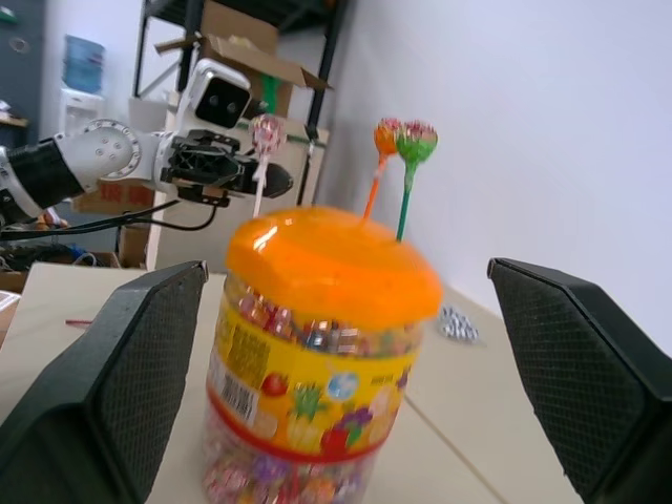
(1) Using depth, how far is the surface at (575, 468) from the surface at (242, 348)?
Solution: Roughly 0.200 m
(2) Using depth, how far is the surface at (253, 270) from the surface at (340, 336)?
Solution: Roughly 0.063 m
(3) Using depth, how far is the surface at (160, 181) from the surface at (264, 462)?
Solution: Roughly 0.248 m
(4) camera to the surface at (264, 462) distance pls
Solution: Roughly 0.251 m
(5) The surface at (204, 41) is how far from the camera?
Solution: Roughly 0.987 m
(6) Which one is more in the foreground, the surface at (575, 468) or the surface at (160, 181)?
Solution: The surface at (575, 468)
